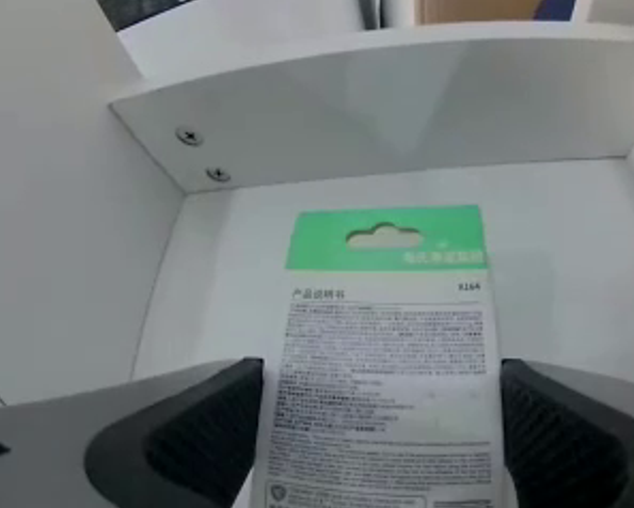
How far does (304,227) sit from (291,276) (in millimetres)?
16

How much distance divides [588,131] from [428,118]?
0.082 m

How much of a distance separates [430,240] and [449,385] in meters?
0.041

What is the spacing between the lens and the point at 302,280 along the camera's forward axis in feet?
0.334

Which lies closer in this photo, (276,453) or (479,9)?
(276,453)

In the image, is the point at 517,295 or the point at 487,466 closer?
the point at 487,466

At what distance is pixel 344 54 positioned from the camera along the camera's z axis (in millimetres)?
104

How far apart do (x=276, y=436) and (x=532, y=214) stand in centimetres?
14.4

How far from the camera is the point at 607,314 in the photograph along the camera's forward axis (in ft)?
0.360

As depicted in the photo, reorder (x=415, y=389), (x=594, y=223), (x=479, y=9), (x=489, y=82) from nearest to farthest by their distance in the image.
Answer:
(x=415, y=389) → (x=489, y=82) → (x=594, y=223) → (x=479, y=9)

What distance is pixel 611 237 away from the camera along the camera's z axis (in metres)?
0.119

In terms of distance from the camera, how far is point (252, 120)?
141mm

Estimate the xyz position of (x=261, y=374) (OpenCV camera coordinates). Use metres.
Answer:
(-0.017, 0.036, 0.097)

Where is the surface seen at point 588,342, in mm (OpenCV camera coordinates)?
(113, 43, 109)

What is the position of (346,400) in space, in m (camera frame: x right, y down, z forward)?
(0.007, 0.040, 0.086)

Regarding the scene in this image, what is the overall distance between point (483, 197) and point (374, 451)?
12.3 cm

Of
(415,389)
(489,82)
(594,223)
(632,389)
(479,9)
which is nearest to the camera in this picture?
(632,389)

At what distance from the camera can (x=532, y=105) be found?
0.355ft

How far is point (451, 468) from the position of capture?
0.071m

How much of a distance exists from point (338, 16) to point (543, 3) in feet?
1.459

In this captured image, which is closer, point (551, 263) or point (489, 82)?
point (489, 82)

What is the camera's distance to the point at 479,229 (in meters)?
0.088

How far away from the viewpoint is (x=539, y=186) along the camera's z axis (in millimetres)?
136
